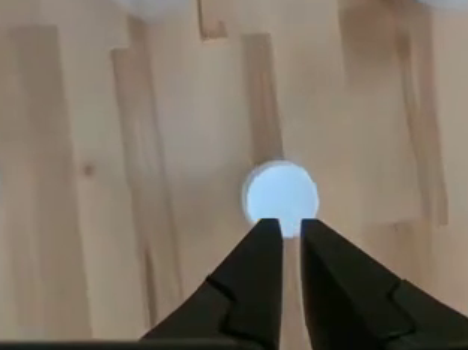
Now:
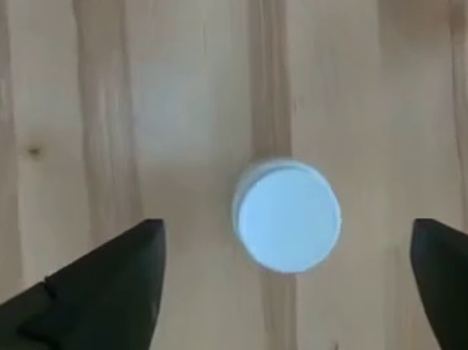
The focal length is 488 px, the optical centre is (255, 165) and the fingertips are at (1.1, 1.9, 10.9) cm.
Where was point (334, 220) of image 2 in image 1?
[313, 203]
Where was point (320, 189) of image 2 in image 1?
[303, 182]
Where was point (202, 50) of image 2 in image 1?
[210, 84]
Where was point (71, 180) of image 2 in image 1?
[117, 191]
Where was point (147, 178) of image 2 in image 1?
[175, 185]
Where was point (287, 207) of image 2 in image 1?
[280, 192]
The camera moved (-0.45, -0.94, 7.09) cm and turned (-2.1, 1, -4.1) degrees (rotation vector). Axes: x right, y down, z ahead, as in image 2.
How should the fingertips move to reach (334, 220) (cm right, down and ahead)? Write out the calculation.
In image 1: (313, 203)
Lens distortion: small
Without the rotation = (313, 203) rotated by (2.1, -1, 4.1) degrees = (302, 189)
Parallax in x = 302 - 334 = -32 px
Pixels from centre = 302 - 255 = 47 px
Depth = (focal length × move right - pixels from centre × move ahead) / parallax = (488 × (-0.45) - 47 × 7.09) / (-32) = (-219.6 - 333.23) / (-32) = -552.83 / (-32) = 17.3 cm
Right of the camera = (x - centre x) × depth / focal length = (334 - 255) × 17.3 / 488 = 2.8 cm
Down from the camera = (y - centre y) × depth / focal length = (220 - 165) × 17.3 / 488 = 1.9 cm
Offset = (right, down, depth) - fingertips = (2.8, 1.9, 17.3) - (1.1, 1.9, 10.9) = (1.7, 0.0, 6.4) cm
Between the fingers? no
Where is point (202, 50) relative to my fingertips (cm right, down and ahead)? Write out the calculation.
In image 1: (210, 84)
Lens distortion: small
Without the rotation = (210, 84) rotated by (2.1, -1, 4.1) degrees = (208, 62)
Parallax in y = 62 - 50 = 12 px
Pixels from centre = 62 - 165 = -103 px
Depth = (focal length × move down - pixels from centre × move ahead) / parallax = (488 × (-0.94) - (-103) × 7.09) / 12 = (-458.72 - (-730.27)) / 12 = 271.55 / 12 = 22.6 cm
Right of the camera = (x - centre x) × depth / focal length = (202 - 255) × 22.6 / 488 = -2.5 cm
Down from the camera = (y - centre y) × depth / focal length = (50 - 165) × 22.6 / 488 = -5.3 cm
Offset = (right, down, depth) - fingertips = (-2.5, -5.3, 22.6) - (1.1, 1.9, 10.9) = (-3.6, -7.2, 11.7) cm
Between the fingers? no
